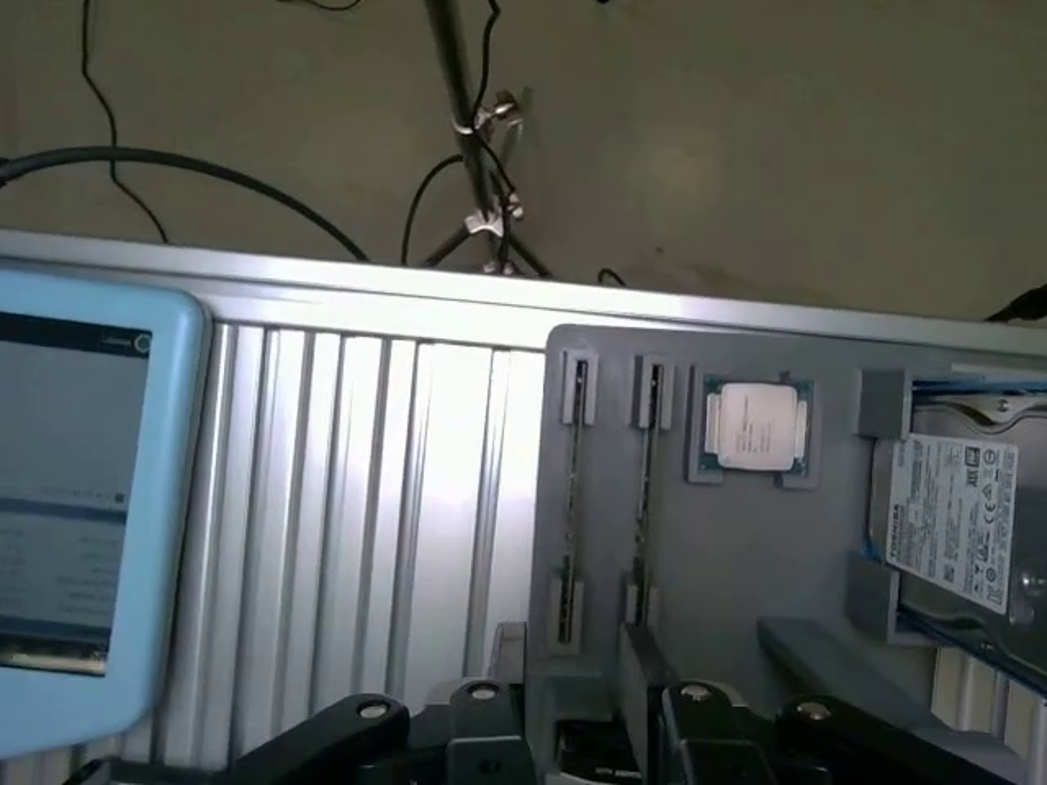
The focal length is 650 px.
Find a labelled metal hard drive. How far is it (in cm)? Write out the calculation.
Pixel: (957, 497)
Edge pixels: (957, 394), (957, 645)
Span in the image = 645 − 394 = 251 px
Actual span ≈ 10.2 cm
Distance from the camera = focal length × actual span ÷ span in the image = 650 × 10.2 ÷ 251 = 26.4 cm
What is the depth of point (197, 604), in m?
0.332
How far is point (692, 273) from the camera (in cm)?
118.9
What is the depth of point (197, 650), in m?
0.332
